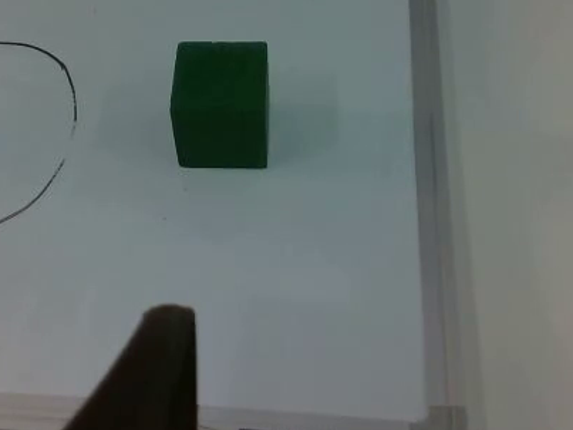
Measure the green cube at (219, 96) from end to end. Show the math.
Physical size: about 6.6 cm
Opposite edges: (219, 43), (219, 167)
Size in the image = 167 - 43 = 124 px
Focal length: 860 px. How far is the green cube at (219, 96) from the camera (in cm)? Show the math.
Distance = focal length * physical size / size in the image = 860 * 6.6 / 124 = 45.8 cm
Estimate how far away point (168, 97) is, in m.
0.506
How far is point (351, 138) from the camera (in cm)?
47.6
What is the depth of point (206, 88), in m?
0.436
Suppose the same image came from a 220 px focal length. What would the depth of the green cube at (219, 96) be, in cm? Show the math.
Distance = focal length * physical size / size in the image = 220 * 6.6 / 124 = 11.7 cm
